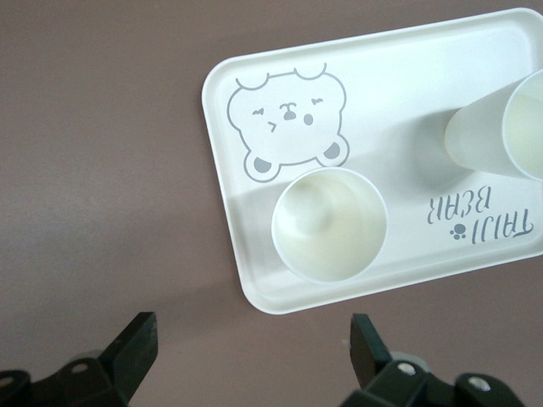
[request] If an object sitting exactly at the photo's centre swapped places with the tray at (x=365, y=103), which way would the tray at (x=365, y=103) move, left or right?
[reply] Left
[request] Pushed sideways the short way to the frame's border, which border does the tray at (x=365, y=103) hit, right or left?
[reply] Right
